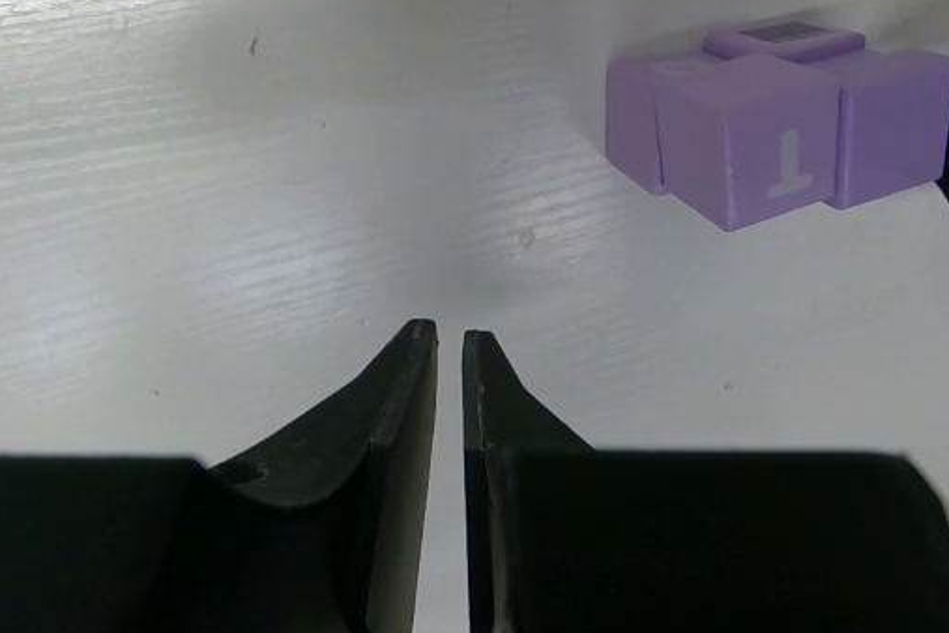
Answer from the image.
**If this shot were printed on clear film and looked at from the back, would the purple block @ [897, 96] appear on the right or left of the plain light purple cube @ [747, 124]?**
Left

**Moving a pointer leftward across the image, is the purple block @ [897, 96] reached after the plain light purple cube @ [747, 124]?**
No

